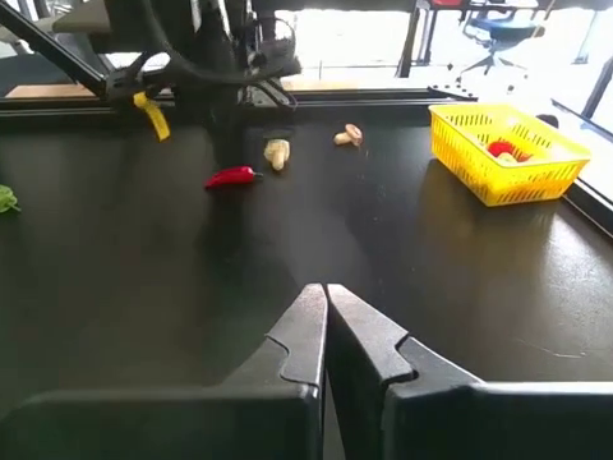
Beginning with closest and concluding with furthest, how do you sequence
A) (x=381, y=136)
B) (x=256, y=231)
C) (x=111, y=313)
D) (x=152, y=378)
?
(x=152, y=378) < (x=111, y=313) < (x=256, y=231) < (x=381, y=136)

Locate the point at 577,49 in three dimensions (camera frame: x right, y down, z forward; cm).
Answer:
(225.4, -150.4, 349.3)

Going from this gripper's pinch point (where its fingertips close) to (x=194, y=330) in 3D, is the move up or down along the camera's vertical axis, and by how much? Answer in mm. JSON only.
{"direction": "down", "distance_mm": 54}

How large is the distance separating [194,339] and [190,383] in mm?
35

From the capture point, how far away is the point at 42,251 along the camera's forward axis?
35.4 cm

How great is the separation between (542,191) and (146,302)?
39.9 cm

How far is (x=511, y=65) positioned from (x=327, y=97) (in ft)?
11.589

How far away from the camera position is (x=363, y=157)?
1.707ft

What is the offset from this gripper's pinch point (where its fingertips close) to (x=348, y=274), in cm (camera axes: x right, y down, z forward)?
(2.8, 1.8, 24.0)

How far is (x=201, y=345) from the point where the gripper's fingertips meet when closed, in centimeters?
20.2

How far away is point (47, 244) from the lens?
36.2 cm

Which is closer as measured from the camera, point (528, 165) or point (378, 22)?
point (528, 165)

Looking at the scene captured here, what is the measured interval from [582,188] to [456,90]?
0.983 ft

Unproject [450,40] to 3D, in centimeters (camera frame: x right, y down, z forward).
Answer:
(116.6, -154.4, 339.3)

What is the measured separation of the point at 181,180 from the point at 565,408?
45.8 cm

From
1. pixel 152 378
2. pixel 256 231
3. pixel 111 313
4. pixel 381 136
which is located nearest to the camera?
pixel 152 378

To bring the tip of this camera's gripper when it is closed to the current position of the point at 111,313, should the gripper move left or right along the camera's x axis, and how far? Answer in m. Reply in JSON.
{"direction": "left", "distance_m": 0.152}

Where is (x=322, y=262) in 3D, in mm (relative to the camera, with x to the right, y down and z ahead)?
(13, 28, 360)

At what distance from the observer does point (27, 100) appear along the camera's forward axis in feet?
1.869

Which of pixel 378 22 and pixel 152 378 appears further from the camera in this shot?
pixel 378 22

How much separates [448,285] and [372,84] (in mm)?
447

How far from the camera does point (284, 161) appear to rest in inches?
19.52

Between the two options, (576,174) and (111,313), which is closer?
(111,313)

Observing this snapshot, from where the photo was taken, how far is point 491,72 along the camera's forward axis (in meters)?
3.426

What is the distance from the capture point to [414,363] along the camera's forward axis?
65mm

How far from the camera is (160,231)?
38.3 centimetres

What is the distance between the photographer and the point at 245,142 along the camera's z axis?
54.2 cm
